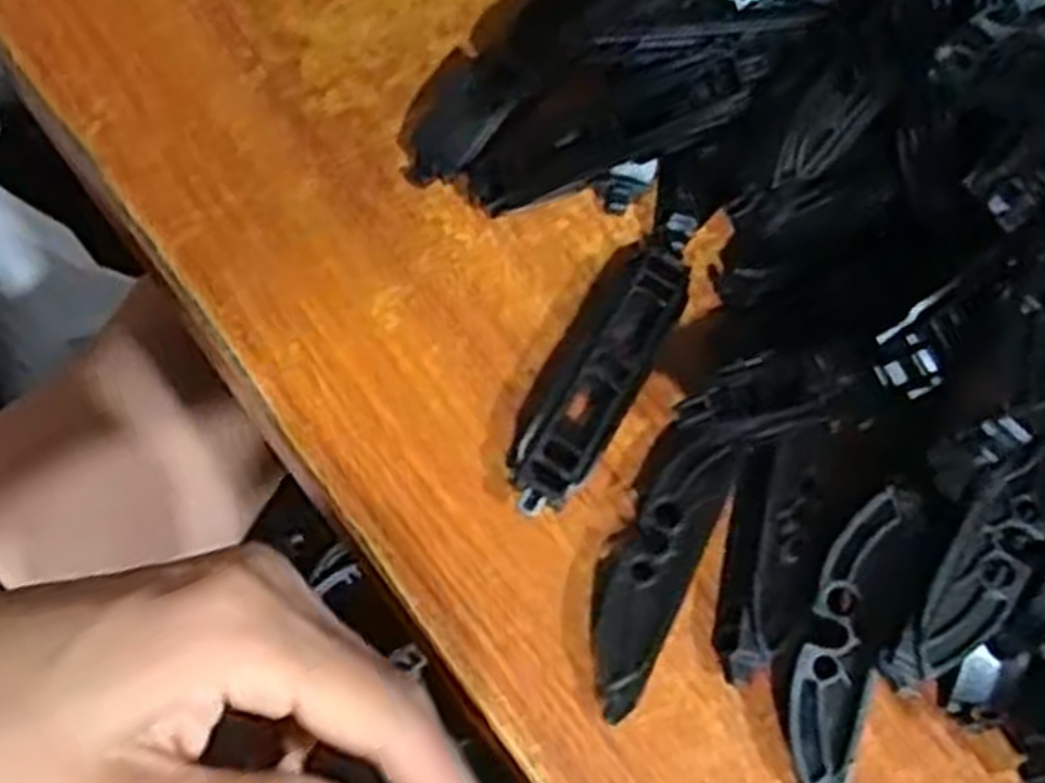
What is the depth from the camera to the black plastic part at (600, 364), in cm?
31.1
